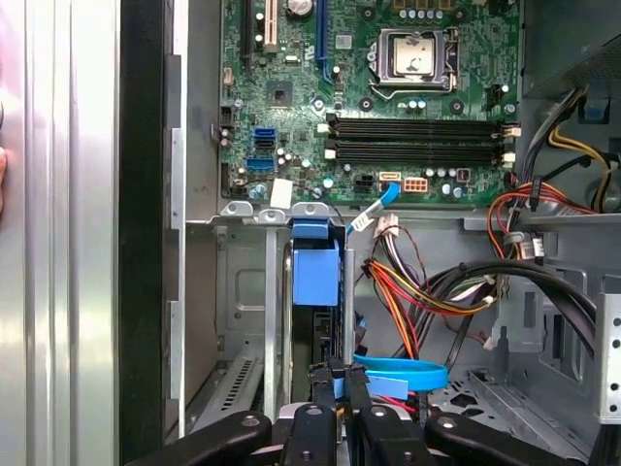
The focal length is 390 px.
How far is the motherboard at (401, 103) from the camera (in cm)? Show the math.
Actual size ≈ 24.7 cm
Edge pixels: (221, 103), (517, 103)
Size in the image = 517 - 221 = 296 px
Distance = focal length * actual size / size in the image = 390 * 24.7 / 296 = 32.5 cm
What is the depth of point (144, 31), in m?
0.162
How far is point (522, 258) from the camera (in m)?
0.292
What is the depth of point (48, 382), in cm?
34.5
